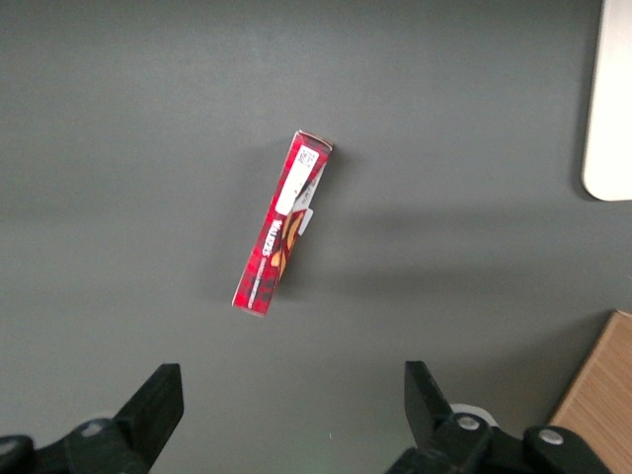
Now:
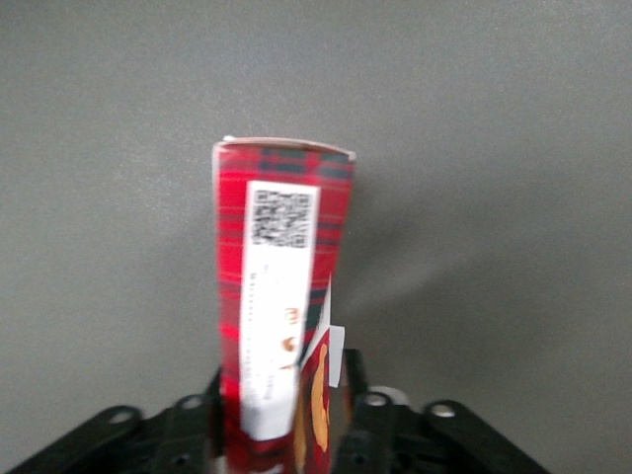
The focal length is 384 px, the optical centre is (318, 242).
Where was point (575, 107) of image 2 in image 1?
[436, 157]
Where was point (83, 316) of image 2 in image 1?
[208, 164]
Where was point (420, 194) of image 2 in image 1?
[361, 167]
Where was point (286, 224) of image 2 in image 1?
[307, 160]
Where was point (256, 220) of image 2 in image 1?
[300, 156]
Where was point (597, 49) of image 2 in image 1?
[452, 137]
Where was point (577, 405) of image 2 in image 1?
[393, 280]
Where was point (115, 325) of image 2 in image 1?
[220, 173]
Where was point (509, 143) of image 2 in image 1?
[404, 161]
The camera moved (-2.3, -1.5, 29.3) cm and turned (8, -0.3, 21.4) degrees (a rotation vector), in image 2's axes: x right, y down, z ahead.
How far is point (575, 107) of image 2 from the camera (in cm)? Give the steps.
Same point in image 1: (436, 157)
Lens distortion: small
Without the rotation = (436, 157) rotated by (-8, 0.3, -21.4) degrees = (406, 174)
Disparity in x = 406 - 575 = -169 px
Pixels from centre = 406 - 318 = 88 px
Depth = (focal length * move right - pixels from centre * move ahead) / disparity = (384 * (-2.3) - 88 * 29.3) / (-169) = (-883.2 - 2578.4) / (-169) = -3461.6 / (-169) = 20.5 cm
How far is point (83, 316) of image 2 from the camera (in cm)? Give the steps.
Same point in image 1: (208, 164)
Lens distortion: small
Without the rotation = (208, 164) rotated by (-8, 0.3, -21.4) degrees = (201, 262)
Disparity in x = 201 - 83 = 118 px
Pixels from centre = 201 - 318 = -117 px
Depth = (focal length * move right - pixels from centre * move ahead) / disparity = (384 * (-2.3) - (-117) * 29.3) / 118 = (-883.2 - (-3428.1)) / 118 = 2544.9 / 118 = 21.6 cm
